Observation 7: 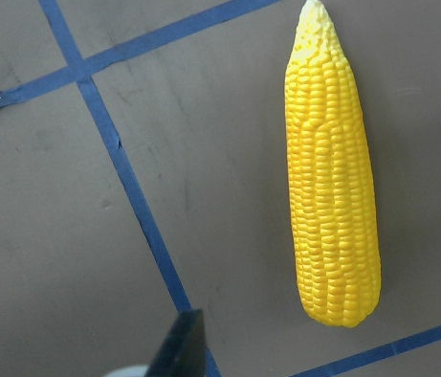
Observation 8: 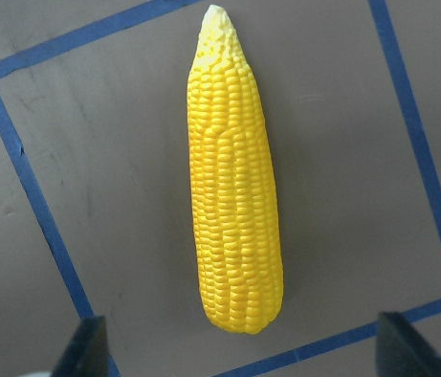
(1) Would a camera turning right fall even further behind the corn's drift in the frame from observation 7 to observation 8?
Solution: yes
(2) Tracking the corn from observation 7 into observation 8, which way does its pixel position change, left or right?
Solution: left
